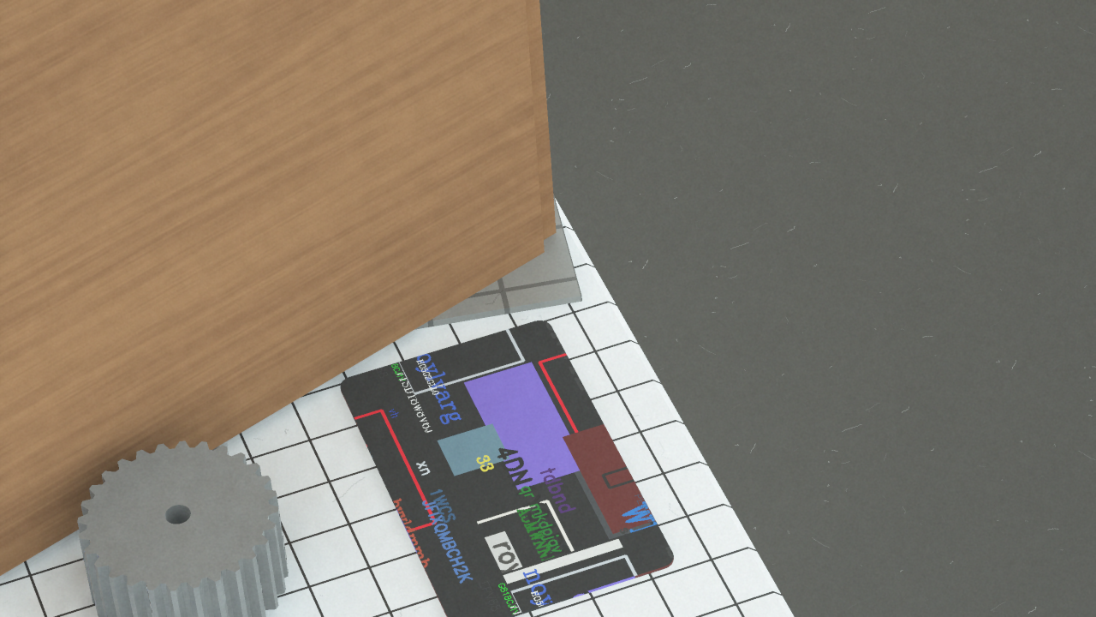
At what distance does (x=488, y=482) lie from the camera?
34.51 inches

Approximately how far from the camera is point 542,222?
92.8cm

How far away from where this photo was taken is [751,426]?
85.45 inches

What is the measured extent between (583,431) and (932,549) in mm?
1232

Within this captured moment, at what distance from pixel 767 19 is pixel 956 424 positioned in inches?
14.84

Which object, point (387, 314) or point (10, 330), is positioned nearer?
point (10, 330)

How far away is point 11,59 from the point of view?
776mm

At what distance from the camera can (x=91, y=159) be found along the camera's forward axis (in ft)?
2.648

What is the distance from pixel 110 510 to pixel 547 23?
5.270 ft

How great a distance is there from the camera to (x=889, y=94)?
7.767ft

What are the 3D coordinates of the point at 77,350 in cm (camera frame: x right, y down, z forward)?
(-10.5, 0.9, 83.8)

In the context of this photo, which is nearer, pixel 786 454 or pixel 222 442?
pixel 222 442

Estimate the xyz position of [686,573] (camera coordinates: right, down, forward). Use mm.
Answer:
(31, 60, 854)

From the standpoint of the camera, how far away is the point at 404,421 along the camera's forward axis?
2.926 ft

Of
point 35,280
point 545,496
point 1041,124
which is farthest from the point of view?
point 1041,124

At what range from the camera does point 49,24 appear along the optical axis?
77.7 cm

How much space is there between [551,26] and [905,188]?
273 mm
